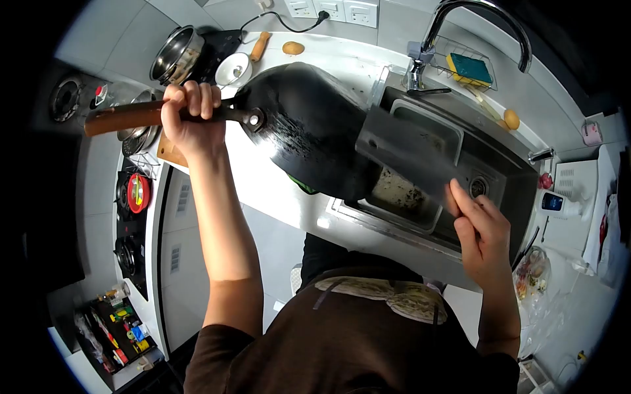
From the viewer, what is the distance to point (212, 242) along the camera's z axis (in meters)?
0.252

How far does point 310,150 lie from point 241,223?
5.77 inches

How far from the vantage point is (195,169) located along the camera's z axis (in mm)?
218

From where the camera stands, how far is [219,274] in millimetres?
258

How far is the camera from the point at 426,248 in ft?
1.655

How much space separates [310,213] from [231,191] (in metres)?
0.292

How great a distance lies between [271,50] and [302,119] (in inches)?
19.88

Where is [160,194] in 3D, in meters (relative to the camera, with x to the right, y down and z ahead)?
(-0.743, -0.022, 0.686)

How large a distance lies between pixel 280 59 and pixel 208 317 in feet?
2.232

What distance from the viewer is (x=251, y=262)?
11.21 inches

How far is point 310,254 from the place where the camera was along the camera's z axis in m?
0.700

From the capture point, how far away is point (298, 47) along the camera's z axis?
0.491 metres

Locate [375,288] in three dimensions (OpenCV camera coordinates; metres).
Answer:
(0.060, 0.108, 0.222)

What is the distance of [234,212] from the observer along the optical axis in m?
0.263

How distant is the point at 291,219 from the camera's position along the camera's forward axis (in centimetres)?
53.9

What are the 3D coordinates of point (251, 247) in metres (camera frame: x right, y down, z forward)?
(-0.115, 0.074, 0.291)

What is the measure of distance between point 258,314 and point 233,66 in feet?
2.342
